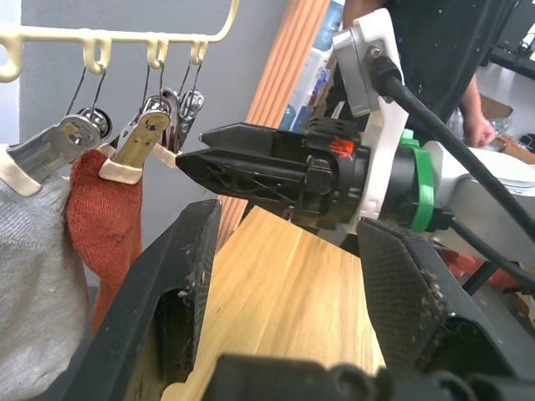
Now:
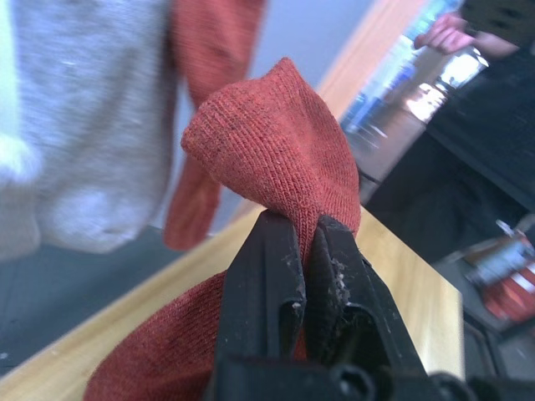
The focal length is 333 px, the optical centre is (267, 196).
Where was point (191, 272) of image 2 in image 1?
hidden
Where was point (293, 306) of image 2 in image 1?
on the gripper
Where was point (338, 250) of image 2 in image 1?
on the gripper
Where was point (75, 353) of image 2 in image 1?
out of view
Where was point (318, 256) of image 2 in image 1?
on the gripper
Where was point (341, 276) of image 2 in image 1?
on the gripper
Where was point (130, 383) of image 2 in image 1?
out of view
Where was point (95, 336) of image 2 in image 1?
out of view
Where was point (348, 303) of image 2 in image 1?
on the gripper
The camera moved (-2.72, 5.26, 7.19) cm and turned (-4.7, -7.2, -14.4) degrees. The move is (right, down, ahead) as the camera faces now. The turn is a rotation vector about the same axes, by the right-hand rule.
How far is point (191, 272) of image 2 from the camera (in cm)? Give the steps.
Same point in image 1: hidden, so can't triangulate
Depth ≈ 27.1 cm
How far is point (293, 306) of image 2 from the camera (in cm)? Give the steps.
Same point in image 1: it moves with the camera, so can't triangulate
Depth ≈ 6.0 cm
